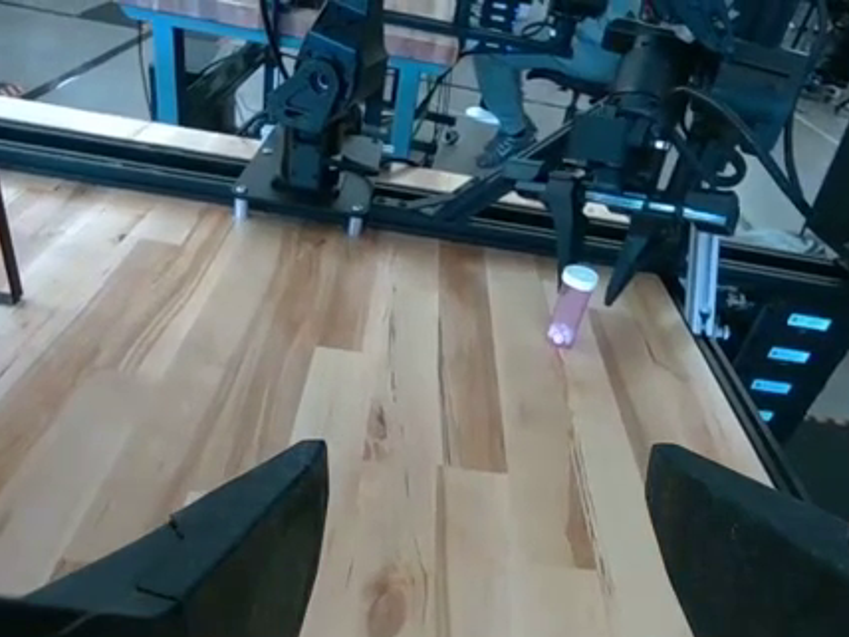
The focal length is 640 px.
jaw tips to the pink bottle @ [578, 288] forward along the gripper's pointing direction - 38.4 cm
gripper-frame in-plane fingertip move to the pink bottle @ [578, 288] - right: 9.2 cm, down: 5.9 cm
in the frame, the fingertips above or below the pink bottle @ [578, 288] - below
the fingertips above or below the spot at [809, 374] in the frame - below
